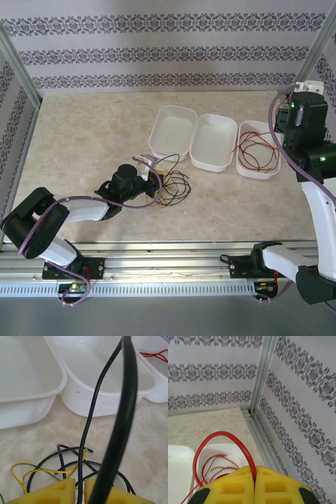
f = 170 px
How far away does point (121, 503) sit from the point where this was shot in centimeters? 7.0
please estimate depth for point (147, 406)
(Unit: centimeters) 35.2
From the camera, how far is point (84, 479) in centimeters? 20.3
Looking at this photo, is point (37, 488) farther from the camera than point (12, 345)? No.
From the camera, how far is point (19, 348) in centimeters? 32.0
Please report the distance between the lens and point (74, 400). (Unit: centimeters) 24.4
